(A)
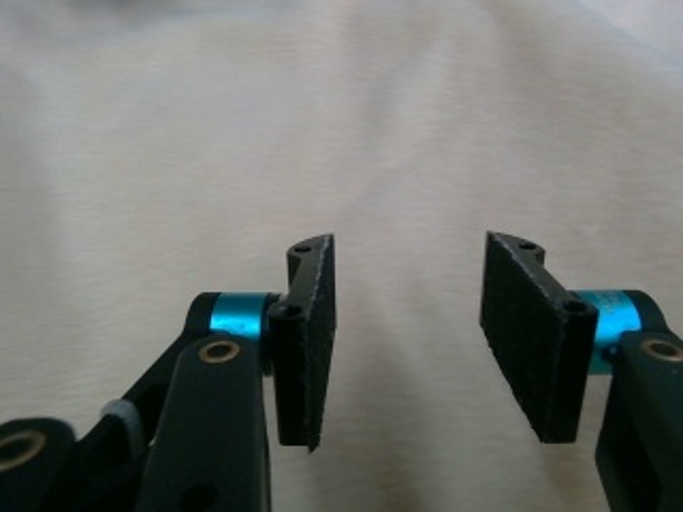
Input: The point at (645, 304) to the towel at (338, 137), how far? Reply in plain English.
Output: Best guess: 5.0 inches.
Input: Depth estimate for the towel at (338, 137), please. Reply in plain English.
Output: Somewhere near 7.0 inches.
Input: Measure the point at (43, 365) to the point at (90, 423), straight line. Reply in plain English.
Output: The distance is about 1.4 inches.
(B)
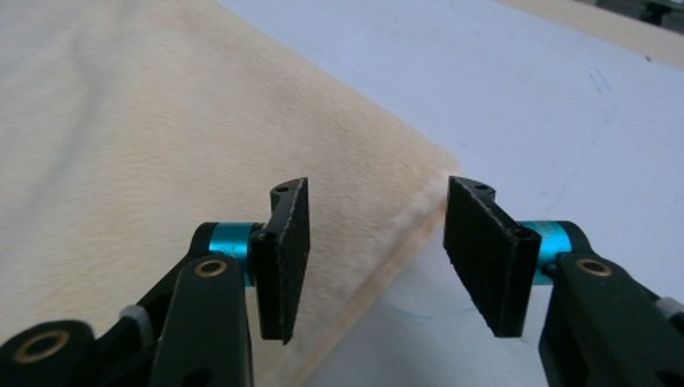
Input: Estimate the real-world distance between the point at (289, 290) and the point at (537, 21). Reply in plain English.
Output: Just about 9.2 inches.
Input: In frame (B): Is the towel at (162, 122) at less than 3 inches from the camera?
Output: No.
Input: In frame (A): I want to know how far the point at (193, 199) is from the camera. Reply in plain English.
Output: I'd estimate 6.5 inches.
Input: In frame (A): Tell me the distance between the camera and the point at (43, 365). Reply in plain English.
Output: Somewhere near 5.3 inches.
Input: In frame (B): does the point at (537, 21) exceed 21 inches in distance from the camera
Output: No.
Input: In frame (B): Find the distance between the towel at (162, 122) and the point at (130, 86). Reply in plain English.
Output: About 1.5 inches apart.
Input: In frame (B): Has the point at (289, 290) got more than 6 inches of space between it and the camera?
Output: No.
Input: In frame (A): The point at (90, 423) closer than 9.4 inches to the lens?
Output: Yes.
